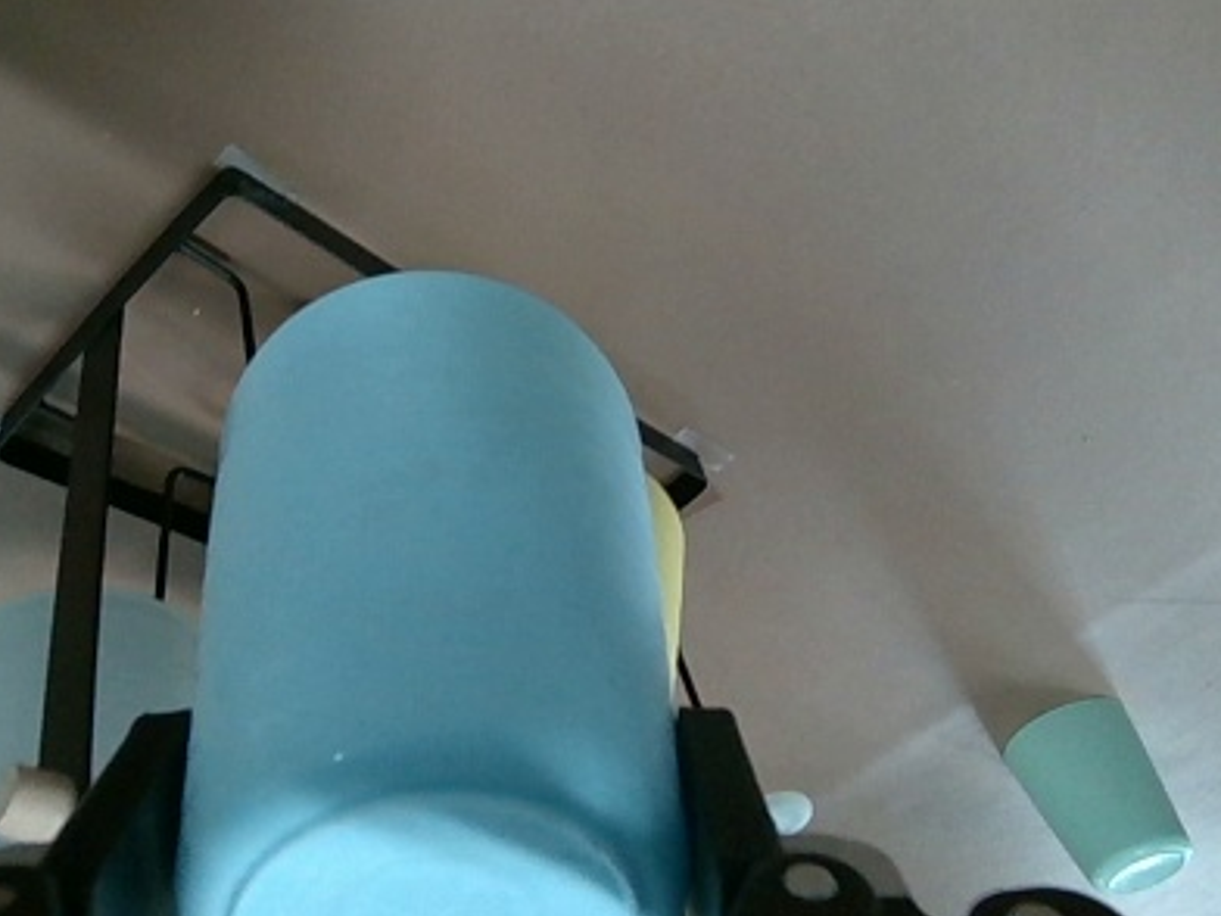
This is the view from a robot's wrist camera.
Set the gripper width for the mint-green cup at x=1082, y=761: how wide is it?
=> about 2.4 inches
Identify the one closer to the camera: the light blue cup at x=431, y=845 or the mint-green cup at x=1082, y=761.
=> the light blue cup
